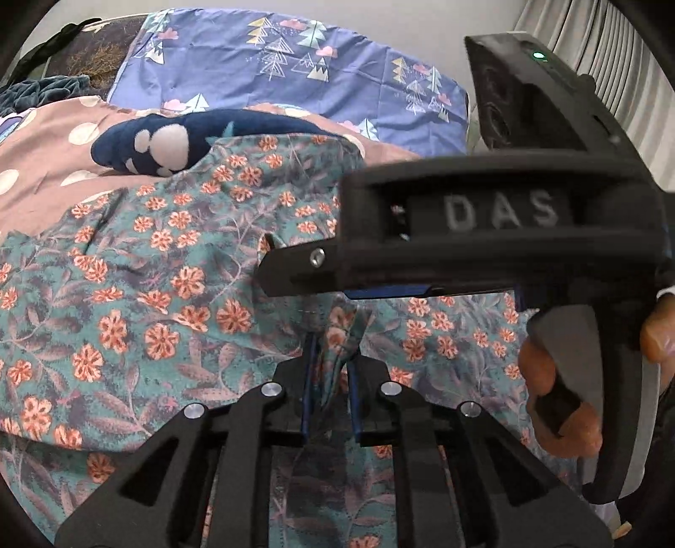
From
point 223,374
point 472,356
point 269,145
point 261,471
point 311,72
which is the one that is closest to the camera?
point 261,471

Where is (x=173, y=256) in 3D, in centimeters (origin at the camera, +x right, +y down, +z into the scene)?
(-10.4, -1.2, 14.6)

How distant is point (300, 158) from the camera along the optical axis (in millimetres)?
247

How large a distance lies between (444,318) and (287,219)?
15.6cm

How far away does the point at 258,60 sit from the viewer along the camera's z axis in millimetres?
635

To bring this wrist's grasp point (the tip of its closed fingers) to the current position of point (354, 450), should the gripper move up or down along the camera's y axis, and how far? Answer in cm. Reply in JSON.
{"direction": "down", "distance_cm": 5.1}

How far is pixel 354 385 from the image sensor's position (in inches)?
3.33

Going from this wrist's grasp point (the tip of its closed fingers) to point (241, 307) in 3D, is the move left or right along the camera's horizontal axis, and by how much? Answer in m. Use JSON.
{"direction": "left", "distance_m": 0.053}

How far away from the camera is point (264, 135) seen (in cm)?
24.0

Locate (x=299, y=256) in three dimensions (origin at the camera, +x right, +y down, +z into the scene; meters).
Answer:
(-0.013, -0.007, 0.095)

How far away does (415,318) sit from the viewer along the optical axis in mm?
189

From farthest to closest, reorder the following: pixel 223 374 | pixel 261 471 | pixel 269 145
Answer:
pixel 269 145, pixel 223 374, pixel 261 471

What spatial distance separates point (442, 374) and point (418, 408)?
0.348ft

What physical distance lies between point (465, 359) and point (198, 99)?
937mm

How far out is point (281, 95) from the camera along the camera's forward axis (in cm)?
71.7

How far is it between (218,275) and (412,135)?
1.047 metres

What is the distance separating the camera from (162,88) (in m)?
0.523

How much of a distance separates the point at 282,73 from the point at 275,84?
0.056 m

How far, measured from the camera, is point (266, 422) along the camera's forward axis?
65 mm

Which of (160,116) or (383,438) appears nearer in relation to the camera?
(383,438)

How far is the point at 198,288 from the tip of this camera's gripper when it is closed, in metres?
0.084

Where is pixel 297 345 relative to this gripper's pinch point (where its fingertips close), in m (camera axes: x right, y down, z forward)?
(-0.020, 0.005, 0.009)

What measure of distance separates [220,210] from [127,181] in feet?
0.474

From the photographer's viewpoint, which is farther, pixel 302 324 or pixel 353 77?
pixel 353 77

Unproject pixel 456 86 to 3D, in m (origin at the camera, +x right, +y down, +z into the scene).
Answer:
(0.619, -0.947, 0.943)

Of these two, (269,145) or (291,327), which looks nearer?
(291,327)

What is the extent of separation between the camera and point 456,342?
184mm
